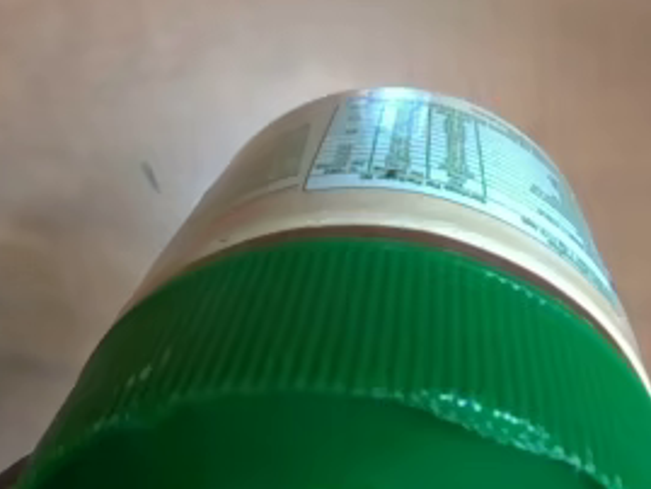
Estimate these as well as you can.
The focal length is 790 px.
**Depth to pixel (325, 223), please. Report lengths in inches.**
That's 3.2 in.

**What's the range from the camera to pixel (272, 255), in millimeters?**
Roughly 78 mm from the viewpoint.

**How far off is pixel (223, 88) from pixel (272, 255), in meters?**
They're about 0.402 m apart.

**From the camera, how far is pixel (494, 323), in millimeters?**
It's 70 mm away.

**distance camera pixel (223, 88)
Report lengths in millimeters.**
Its depth is about 465 mm.

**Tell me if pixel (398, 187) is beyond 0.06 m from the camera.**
yes

